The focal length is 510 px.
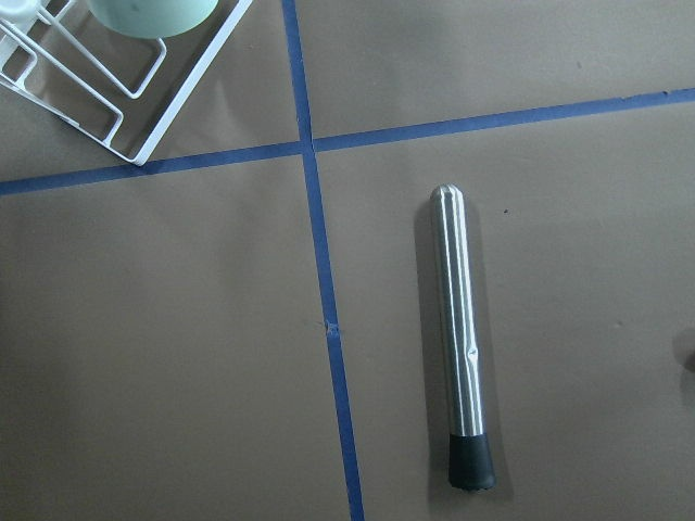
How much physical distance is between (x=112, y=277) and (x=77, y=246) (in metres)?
0.03

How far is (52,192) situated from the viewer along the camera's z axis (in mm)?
369

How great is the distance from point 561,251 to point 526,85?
0.12m

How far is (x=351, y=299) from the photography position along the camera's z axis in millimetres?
366

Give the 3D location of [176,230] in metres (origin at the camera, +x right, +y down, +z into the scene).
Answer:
(-0.125, -0.024, 0.368)

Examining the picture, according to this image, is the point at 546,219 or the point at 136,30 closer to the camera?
the point at 136,30

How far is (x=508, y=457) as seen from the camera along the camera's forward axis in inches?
14.27

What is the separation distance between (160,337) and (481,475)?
9.69 inches

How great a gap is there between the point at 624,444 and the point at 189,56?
1.385ft

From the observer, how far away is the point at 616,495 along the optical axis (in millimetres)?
361

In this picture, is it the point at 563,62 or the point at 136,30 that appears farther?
the point at 563,62

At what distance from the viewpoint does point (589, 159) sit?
0.37m

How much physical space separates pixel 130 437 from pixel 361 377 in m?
0.17

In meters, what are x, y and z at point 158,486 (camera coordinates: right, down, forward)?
(-0.137, 0.161, 0.363)

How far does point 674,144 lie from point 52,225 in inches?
18.04

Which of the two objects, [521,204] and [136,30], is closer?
[136,30]

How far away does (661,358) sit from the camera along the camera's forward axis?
0.36 m

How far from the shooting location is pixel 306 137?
369mm

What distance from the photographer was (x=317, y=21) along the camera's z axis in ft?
1.22

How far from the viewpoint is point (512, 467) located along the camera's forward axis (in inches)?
14.26

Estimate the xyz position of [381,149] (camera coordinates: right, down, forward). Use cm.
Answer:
(2.5, -8.3, 36.9)
